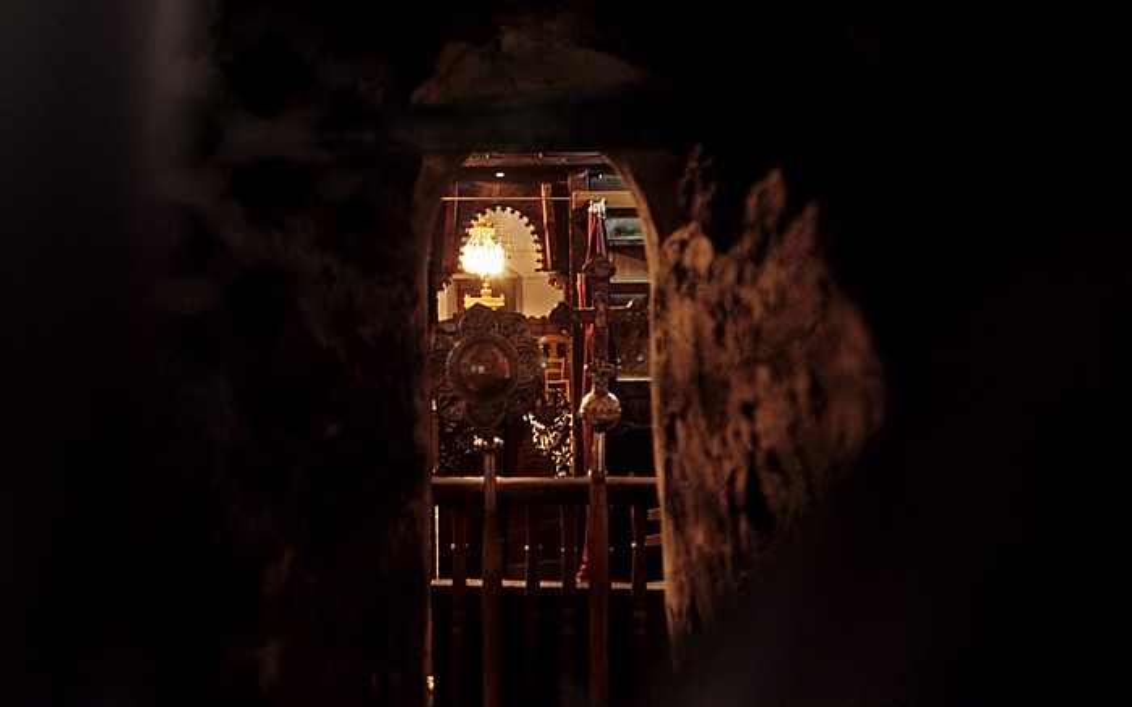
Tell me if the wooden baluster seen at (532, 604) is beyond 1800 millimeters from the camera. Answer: Yes.
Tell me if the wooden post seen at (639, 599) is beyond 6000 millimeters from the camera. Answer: No.
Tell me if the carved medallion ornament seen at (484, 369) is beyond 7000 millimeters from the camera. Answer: No.
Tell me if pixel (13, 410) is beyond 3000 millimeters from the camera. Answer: No.
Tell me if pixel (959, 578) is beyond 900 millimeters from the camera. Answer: Yes.
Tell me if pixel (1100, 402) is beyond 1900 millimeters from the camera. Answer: No.
